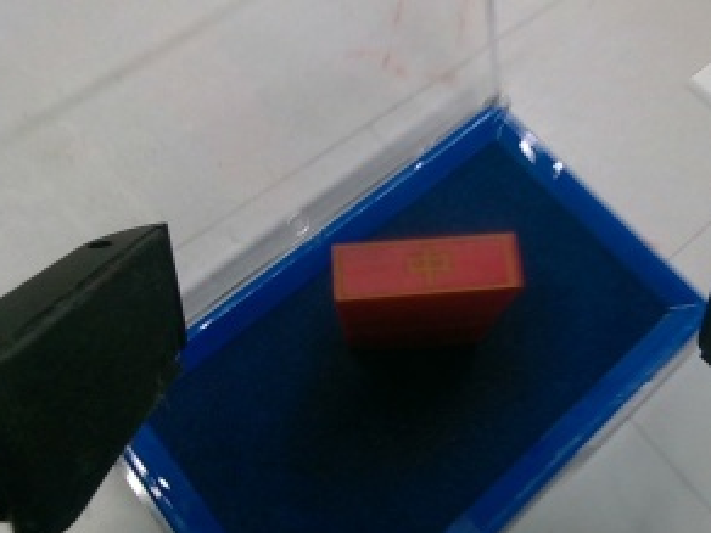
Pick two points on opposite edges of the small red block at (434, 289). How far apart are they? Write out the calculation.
True size ≈ 3.3 cm
Edges: (333, 297), (523, 283)
Size in pixels = √((523 − 333)² + (297 − 283)²) = 191 px
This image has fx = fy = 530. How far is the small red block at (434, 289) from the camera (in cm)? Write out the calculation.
Depth = focal length × true size / size in pixels = 530 × 3.3 / 191 = 9.2 cm
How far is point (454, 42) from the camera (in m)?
0.178
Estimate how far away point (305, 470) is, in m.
0.120
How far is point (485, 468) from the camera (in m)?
0.121
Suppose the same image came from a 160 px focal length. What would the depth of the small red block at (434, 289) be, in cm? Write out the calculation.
Depth = focal length × true size / size in pixels = 160 × 3.3 / 191 = 2.8 cm
